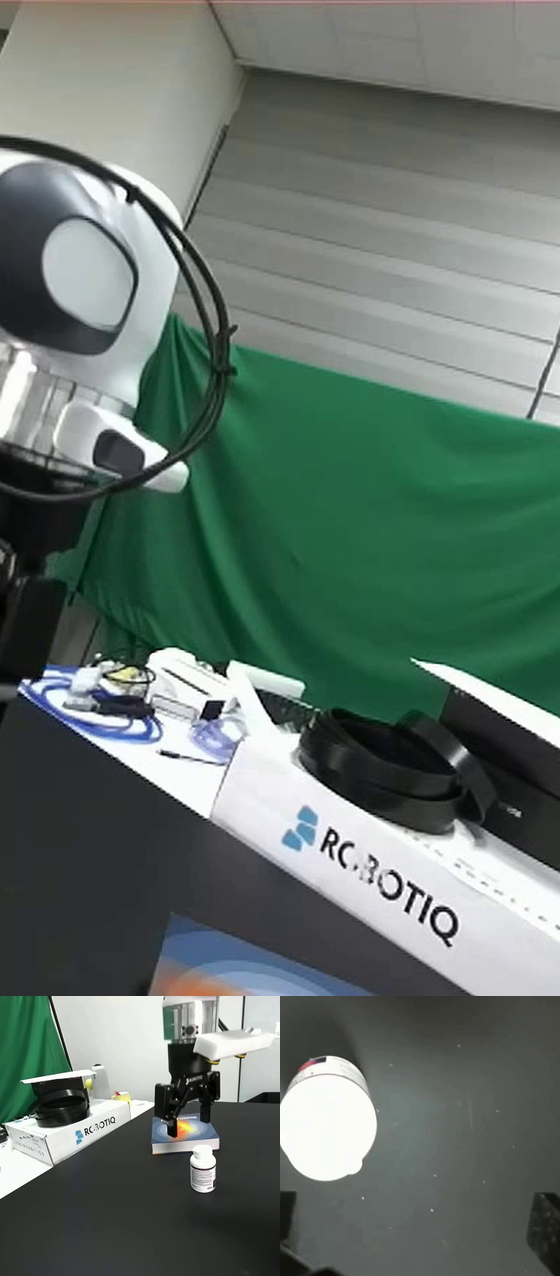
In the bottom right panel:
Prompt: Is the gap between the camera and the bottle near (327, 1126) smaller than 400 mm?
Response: Yes

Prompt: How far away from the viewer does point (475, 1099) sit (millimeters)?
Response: I'd say 322 mm.

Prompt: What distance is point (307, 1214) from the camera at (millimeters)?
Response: The depth is 328 mm.

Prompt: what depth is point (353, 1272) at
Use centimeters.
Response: It's about 35.4 cm away.

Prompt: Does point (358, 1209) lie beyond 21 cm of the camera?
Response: Yes

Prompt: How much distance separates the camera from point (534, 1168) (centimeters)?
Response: Depth: 35.0 cm.

